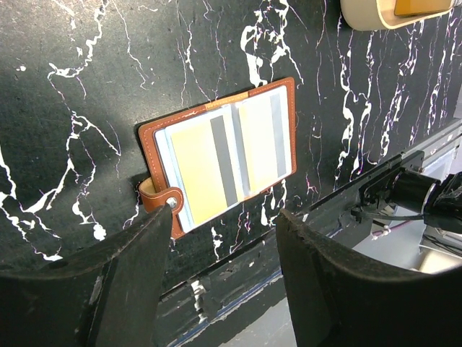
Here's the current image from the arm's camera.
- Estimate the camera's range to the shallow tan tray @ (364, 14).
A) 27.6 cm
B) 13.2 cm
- A
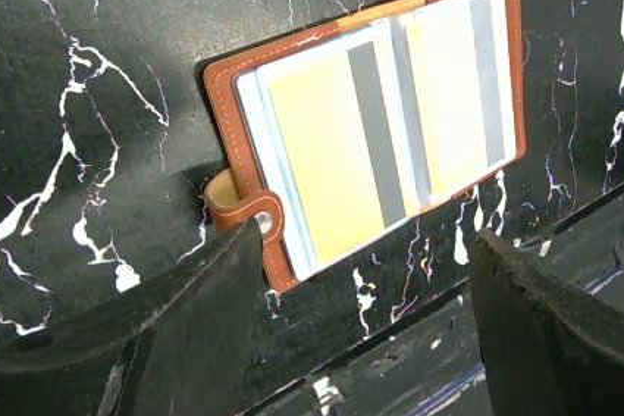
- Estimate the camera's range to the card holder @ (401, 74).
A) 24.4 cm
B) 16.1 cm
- A
